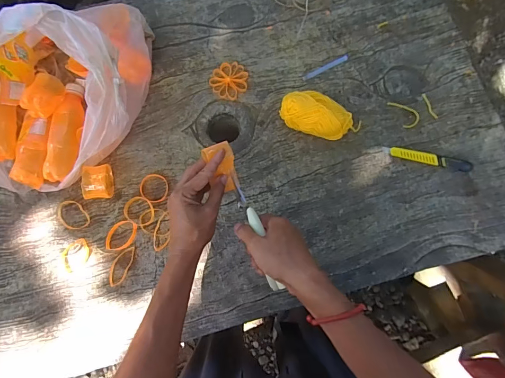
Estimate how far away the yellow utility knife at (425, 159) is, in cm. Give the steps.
Edge pixels: (389, 149), (472, 168)
True size across the line of sight ≈ 13.9 cm
Size in pixels = √((472 − 389)² + (168 − 149)²) = 85 px
Focal length ≈ 340 px
Depth = focal length × true size / size in pixels = 340 × 13.9 / 85 = 55.6 cm
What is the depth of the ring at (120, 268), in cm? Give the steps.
Edge pixels: (132, 245), (111, 287)
True size across the line of sight ≈ 7.6 cm
Size in pixels = √((132 − 111)² + (287 − 245)²) = 47 px
Depth = focal length × true size / size in pixels = 340 × 7.6 / 47 = 55.0 cm
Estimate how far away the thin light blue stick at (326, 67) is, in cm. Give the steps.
Edge pixels: (304, 78), (348, 56)
True size across the line of sight ≈ 8.8 cm
Size in pixels = √((348 − 304)² + (78 − 56)²) = 49 px
Depth = focal length × true size / size in pixels = 340 × 8.8 / 49 = 61.1 cm
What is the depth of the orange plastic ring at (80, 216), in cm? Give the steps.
Edge pixels: (57, 216), (90, 216)
True size across the line of sight ≈ 5.5 cm
Size in pixels = 90 − 57 = 33 px
Depth = focal length × true size / size in pixels = 340 × 5.5 / 33 = 56.7 cm
